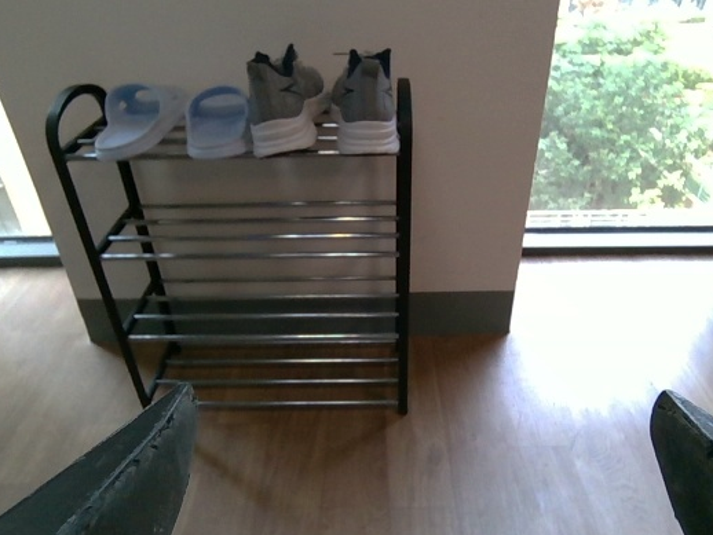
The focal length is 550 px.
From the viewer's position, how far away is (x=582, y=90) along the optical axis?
51.27 inches

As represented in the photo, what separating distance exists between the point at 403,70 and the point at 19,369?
94.0cm

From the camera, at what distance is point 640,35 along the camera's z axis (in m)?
1.24

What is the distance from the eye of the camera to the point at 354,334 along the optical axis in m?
1.10

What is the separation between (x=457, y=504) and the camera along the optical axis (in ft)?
2.78

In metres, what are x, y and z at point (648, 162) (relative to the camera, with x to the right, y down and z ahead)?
(0.765, -0.274, 1.401)

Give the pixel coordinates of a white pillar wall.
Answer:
(353, 0)

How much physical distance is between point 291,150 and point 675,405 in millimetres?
656

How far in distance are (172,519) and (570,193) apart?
1.51m

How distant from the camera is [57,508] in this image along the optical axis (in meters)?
0.07

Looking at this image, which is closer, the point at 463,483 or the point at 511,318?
the point at 463,483

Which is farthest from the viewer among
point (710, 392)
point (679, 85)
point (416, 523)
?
point (679, 85)

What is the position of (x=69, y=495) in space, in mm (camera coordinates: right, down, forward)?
(-37, 30, 71)

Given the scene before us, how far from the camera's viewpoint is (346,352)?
112.4cm

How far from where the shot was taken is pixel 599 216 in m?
1.47

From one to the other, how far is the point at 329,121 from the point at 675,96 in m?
1.00

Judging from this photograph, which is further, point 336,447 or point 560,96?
point 560,96

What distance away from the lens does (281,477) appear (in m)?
0.90
